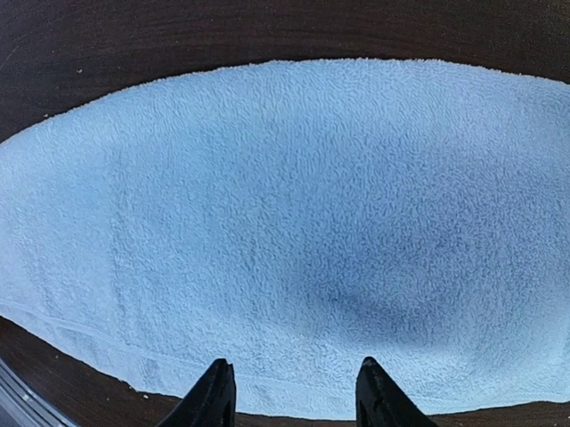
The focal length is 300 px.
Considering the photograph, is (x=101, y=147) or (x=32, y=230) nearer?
(x=101, y=147)

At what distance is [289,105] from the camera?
0.127 meters

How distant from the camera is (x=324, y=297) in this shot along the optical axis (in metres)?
0.129

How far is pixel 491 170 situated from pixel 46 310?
0.304 meters

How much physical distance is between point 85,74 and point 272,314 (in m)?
0.195

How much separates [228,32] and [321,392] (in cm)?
19.1

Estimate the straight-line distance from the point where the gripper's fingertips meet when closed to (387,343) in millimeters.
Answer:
55

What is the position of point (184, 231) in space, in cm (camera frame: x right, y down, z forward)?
(-5.1, 1.0, 14.2)

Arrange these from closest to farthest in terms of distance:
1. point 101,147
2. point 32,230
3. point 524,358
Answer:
point 524,358 → point 101,147 → point 32,230

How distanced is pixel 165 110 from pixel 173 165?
1.15 inches

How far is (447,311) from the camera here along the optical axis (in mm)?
117

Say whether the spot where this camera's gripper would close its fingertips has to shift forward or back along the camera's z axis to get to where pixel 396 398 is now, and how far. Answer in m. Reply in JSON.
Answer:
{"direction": "back", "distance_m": 0.028}

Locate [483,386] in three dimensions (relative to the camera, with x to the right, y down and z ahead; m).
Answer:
(0.099, 0.090, 0.115)

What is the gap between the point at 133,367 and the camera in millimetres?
158

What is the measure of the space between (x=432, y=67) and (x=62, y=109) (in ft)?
0.759

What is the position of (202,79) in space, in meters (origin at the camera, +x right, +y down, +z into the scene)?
(-0.042, -0.064, 0.133)

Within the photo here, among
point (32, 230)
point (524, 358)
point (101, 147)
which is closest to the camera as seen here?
point (524, 358)

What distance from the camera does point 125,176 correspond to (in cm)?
14.9

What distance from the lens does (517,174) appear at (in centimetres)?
10.7

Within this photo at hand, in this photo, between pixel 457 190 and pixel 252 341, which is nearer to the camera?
pixel 457 190

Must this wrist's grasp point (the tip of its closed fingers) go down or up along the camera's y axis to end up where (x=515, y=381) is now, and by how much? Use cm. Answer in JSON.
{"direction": "down", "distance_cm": 3.5}

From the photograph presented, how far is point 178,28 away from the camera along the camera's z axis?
0.142 m

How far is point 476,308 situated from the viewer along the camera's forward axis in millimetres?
114

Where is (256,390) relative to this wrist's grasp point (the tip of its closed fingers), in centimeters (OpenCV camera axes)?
(-1.9, 4.1, 4.9)

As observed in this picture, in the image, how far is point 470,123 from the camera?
0.109 meters

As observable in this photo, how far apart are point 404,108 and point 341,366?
120 millimetres
